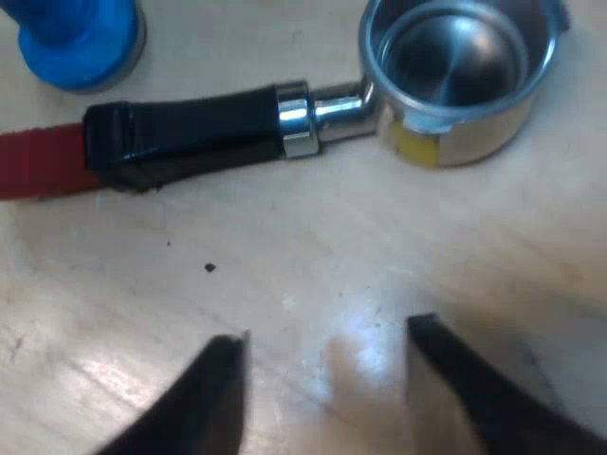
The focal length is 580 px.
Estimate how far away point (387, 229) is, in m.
0.201
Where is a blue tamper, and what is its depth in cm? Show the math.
Location: (79, 45)
Opposite edges: (19, 45), (142, 45)
Size in pixels = 142 - 19 = 123 px
Actual size: about 4.8 cm
Distance from the camera = focal length * actual size / size in pixels = 580 * 4.8 / 123 = 22.6 cm
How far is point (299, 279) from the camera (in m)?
0.205
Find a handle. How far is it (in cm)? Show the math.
Location: (144, 146)
Opposite edges: (85, 151), (279, 130)
Size in pixels = sqrt((279 - 85)^2 + (151 - 130)^2) = 195 px
Actual size: about 6.7 cm
Distance from the camera = focal length * actual size / size in pixels = 580 * 6.7 / 195 = 19.9 cm
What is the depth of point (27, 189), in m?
0.211
